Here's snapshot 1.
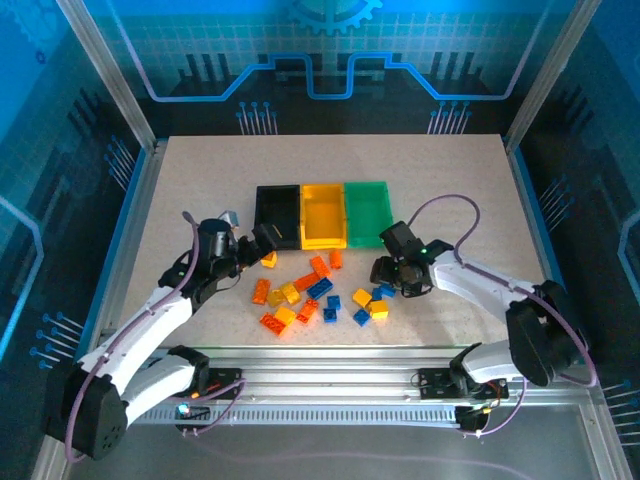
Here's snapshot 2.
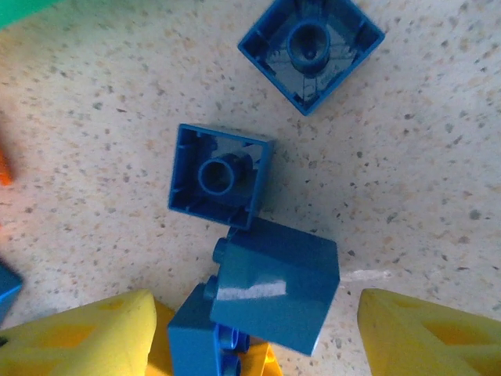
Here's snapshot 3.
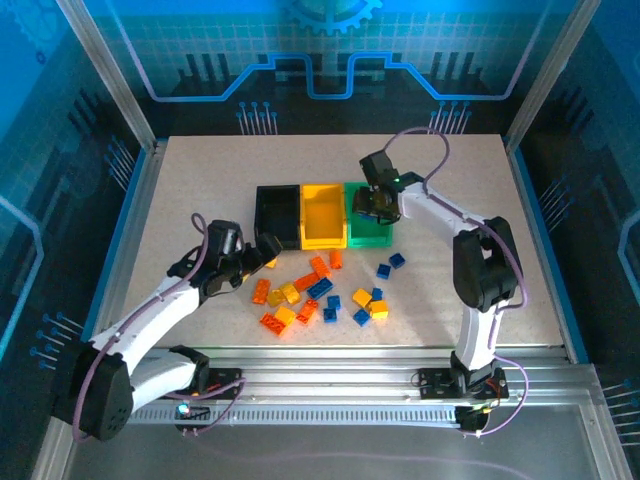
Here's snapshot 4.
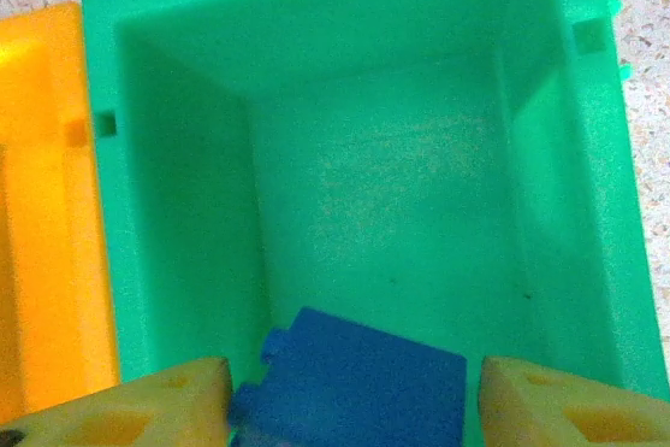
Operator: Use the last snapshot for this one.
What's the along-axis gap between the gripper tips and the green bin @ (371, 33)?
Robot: 88 mm
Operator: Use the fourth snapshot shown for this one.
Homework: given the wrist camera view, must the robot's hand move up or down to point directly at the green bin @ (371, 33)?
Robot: Up
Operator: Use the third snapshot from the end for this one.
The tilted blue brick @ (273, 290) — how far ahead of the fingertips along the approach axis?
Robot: 9 mm
